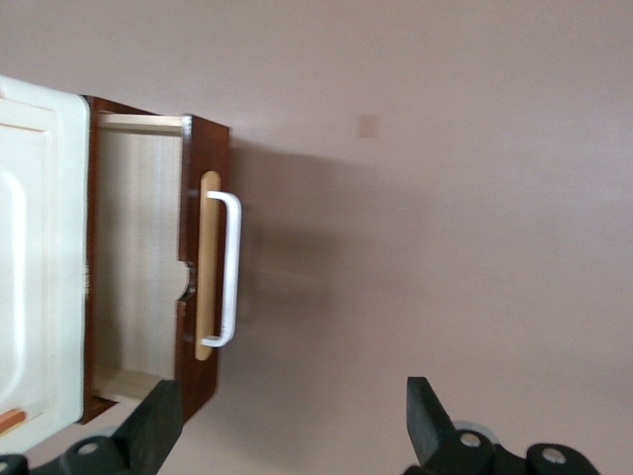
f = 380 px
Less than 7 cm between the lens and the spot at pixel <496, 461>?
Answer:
No.
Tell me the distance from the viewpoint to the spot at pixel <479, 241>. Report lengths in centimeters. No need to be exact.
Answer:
Roughly 47 cm.
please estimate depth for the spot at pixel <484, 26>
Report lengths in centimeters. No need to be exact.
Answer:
Roughly 44 cm.
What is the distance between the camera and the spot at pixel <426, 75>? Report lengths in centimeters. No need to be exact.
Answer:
Roughly 46 cm.
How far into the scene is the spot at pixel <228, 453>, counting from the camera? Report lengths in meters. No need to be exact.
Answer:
Roughly 0.63 m.
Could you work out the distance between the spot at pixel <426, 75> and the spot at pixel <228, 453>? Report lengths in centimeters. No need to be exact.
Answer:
Roughly 64 cm.
